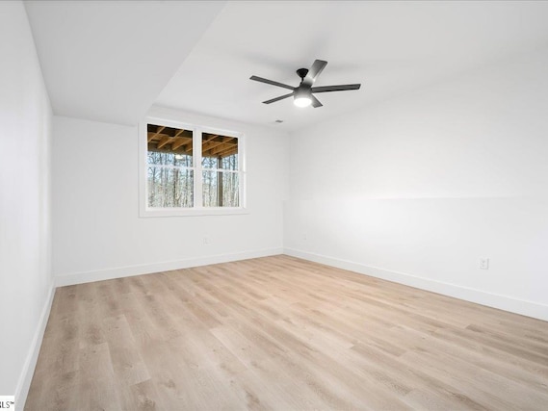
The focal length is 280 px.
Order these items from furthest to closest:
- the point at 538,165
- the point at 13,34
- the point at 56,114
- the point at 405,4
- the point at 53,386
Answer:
the point at 56,114
the point at 538,165
the point at 405,4
the point at 53,386
the point at 13,34

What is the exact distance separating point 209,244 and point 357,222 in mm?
2541

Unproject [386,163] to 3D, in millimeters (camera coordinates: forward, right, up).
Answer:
(4042, 1639, 616)

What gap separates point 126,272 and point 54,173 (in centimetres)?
162

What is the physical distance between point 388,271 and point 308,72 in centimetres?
285

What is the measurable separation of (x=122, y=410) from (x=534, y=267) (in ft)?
11.8

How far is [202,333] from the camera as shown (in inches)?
91.4

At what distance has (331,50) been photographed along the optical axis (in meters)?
2.69

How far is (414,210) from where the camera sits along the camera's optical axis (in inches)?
145

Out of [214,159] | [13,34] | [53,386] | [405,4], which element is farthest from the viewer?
[214,159]

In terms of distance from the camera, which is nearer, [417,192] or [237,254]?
[417,192]

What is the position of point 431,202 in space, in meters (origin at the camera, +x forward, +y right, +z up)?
(3.49, 1.99, 0.04)

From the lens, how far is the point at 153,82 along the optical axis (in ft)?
8.81

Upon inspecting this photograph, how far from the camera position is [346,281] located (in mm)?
3872

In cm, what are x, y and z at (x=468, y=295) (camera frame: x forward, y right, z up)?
(312, 219, -102)

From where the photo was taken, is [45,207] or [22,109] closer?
[22,109]

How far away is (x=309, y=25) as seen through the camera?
232 cm

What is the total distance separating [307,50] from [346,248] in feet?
10.0

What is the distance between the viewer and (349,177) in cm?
462

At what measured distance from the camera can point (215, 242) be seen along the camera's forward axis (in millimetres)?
4966

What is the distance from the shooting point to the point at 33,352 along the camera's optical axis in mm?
1850

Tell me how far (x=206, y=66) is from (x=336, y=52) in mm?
1385
